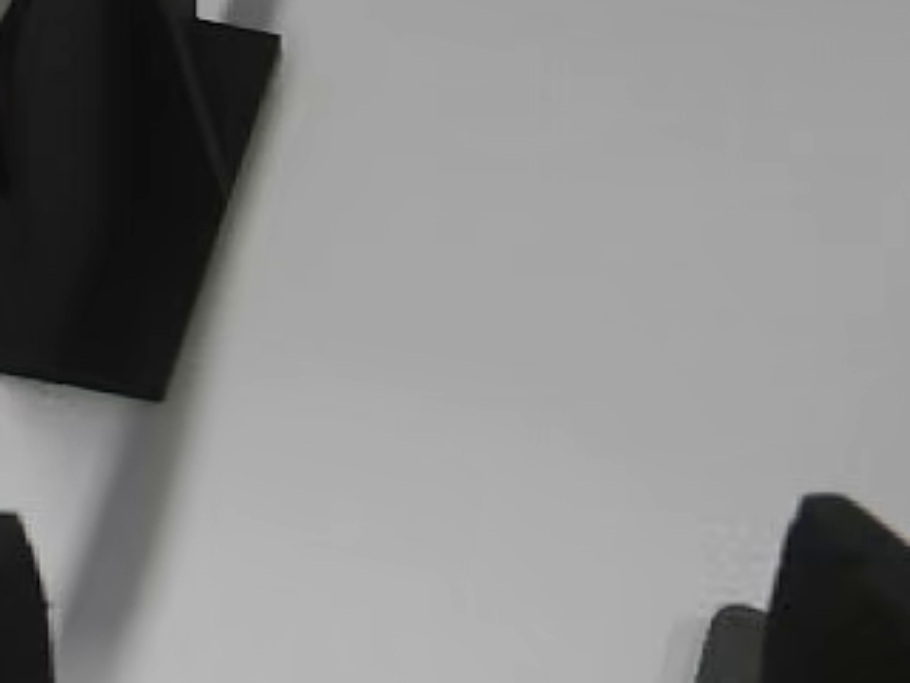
gap fingertips the black stand @ (103,66) = 27.9 cm
